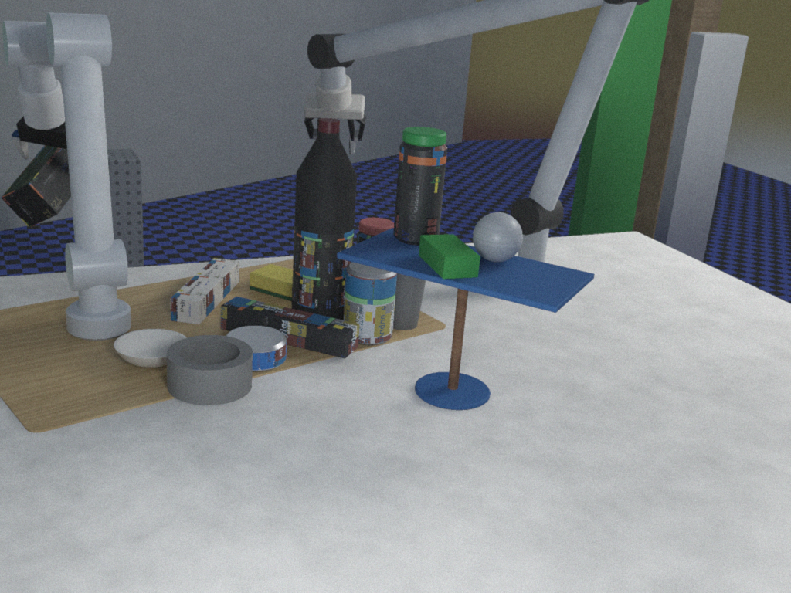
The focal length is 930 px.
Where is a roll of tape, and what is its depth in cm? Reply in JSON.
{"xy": [209, 377], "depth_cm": 113.6}
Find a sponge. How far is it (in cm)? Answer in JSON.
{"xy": [273, 281], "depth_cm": 149.9}
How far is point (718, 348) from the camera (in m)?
1.446
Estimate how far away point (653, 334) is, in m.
1.481
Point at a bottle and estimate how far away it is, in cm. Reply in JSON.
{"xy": [323, 224], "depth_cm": 131.9}
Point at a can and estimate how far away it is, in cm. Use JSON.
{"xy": [263, 346], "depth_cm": 124.0}
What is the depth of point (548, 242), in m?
1.908
